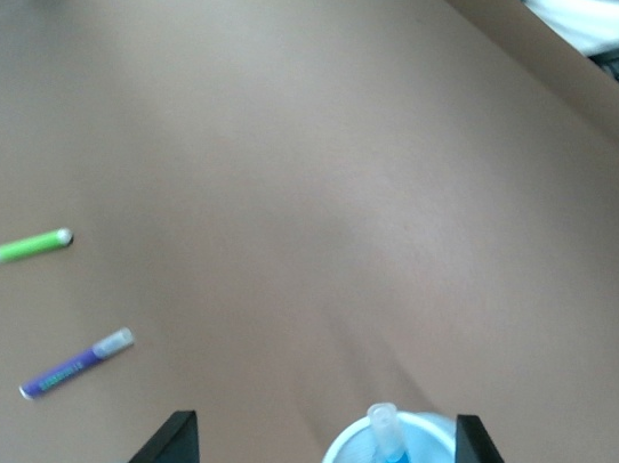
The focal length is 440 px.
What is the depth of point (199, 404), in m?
0.386
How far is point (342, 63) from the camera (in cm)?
44.1
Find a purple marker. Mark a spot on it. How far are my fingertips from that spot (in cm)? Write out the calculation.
Where the fingertips would meet: at (331, 424), depth: about 16.4 cm
Purple marker: at (75, 362), depth: about 42.9 cm
Ahead = object depth - fingertip depth = 42.9 - 16.4 = 26.5 cm
Right of the fingertips: about -26.8 cm
Down from the fingertips: about 3.7 cm
Distance = sqrt(ahead^2 + right^2 + down^2) = sqrt(26.5^2 + (-26.8)^2 + 3.7^2) = 37.9 cm
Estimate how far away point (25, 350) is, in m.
0.467
